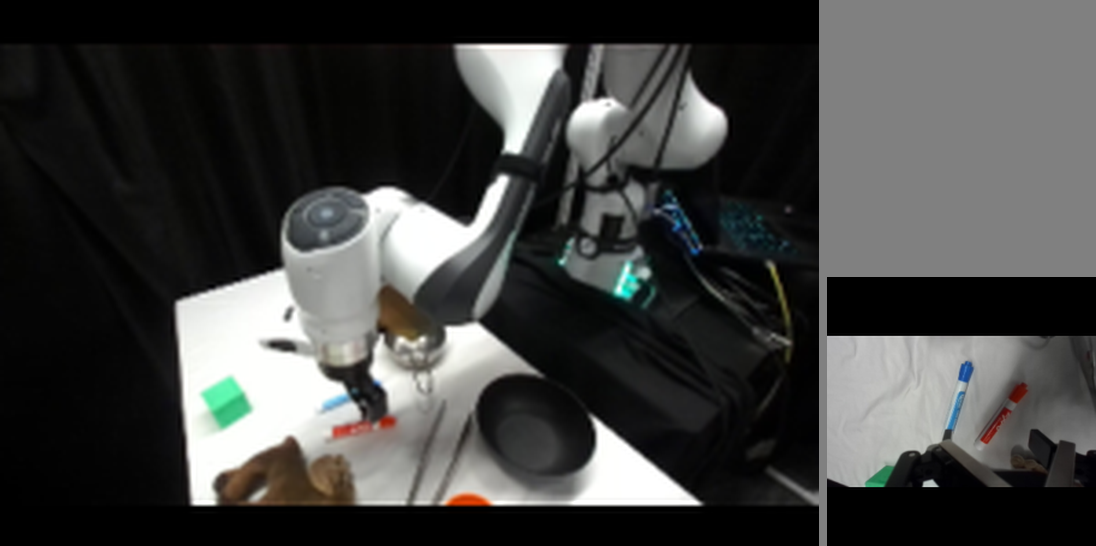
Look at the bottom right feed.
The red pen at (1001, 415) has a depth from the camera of twenty-one centimetres.
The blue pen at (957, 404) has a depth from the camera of twenty-three centimetres.
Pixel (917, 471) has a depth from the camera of ten centimetres.
